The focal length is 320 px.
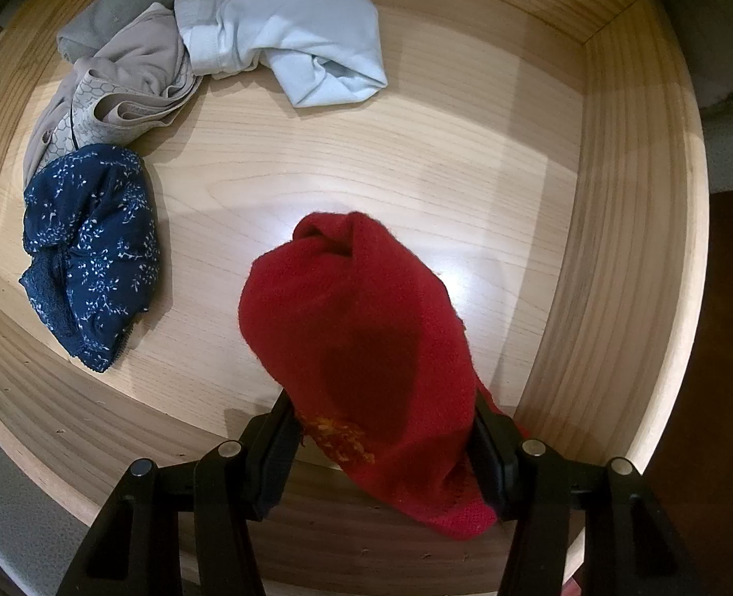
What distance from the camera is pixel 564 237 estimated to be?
129 mm

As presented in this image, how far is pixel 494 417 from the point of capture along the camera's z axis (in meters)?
0.09

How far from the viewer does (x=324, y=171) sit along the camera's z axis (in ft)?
0.39

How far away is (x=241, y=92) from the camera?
0.11 metres

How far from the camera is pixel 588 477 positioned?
0.06 metres

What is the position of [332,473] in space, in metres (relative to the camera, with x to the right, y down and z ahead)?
(-0.016, 0.078, 0.126)

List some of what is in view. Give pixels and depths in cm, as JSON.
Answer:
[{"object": "red knitted garment", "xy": [355, 326], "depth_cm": 8.4}, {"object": "wooden drawer", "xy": [615, 212], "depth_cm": 9.9}]

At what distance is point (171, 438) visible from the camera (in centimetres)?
11.0

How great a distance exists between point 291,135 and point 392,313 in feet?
0.29

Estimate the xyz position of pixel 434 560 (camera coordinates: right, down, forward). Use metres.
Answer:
(0.023, 0.094, 0.083)

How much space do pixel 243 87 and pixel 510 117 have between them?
0.12 meters

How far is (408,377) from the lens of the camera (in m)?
0.09

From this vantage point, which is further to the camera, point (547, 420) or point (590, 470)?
point (547, 420)

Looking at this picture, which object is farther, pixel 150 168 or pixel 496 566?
pixel 150 168

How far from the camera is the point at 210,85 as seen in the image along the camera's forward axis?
0.365 ft

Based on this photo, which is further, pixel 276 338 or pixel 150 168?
pixel 150 168

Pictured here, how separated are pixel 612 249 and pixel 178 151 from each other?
0.19 meters

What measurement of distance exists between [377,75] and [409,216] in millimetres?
61
